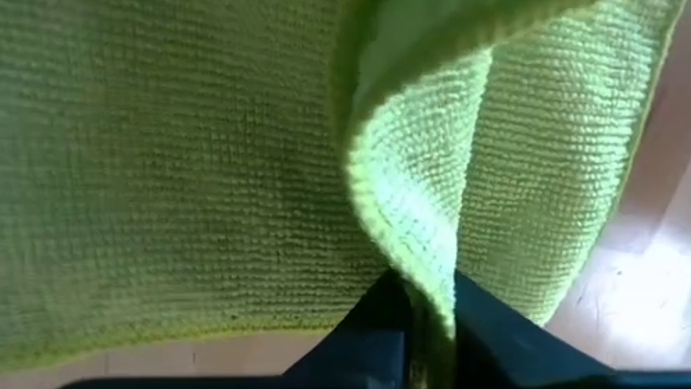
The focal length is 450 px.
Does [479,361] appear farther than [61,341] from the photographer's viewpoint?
No

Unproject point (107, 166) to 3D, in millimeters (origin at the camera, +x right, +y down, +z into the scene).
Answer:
(-46, -6, 92)

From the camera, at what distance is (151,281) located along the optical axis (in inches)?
3.90

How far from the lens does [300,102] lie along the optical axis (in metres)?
0.095

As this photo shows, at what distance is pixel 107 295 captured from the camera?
98 millimetres

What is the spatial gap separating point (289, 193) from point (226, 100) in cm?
2.3

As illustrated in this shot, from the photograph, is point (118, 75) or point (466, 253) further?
point (466, 253)

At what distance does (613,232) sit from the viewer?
0.430 ft

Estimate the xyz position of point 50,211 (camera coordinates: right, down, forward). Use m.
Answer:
(-0.057, 0.003, 0.091)

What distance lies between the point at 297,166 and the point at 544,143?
59mm

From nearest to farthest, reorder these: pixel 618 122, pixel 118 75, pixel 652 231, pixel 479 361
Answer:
1. pixel 479 361
2. pixel 118 75
3. pixel 618 122
4. pixel 652 231

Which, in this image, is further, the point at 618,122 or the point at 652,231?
the point at 652,231

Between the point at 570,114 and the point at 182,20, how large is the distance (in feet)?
0.284

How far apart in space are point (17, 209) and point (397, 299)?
0.074 metres

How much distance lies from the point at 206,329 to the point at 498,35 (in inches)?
3.50

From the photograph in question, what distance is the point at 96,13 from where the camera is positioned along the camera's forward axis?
8.3 centimetres

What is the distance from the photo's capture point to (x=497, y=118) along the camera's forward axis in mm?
101

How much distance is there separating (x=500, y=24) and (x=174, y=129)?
0.218ft

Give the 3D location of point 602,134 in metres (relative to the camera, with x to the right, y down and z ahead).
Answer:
(0.065, -0.015, 0.108)

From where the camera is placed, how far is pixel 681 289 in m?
0.146

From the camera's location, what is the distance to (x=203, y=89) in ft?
0.301

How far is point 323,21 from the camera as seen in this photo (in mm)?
91

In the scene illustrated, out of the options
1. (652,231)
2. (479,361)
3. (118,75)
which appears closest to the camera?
(479,361)
